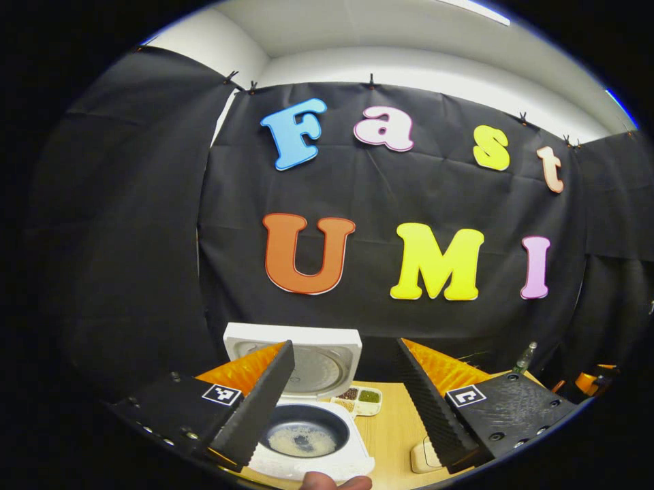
[request] is the spot at (210, 312) behind the spot at (179, 223) depth-wise
Answer in JSON.
[reply] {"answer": true}
[request] the depth at the spot at (509, 162) in inches? Answer in JSON.
[reply] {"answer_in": 23.0}
[request] Guess how far the spot at (402, 293) is from the lens. (in inches) Answer in JSON.
[reply] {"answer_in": 27.1}
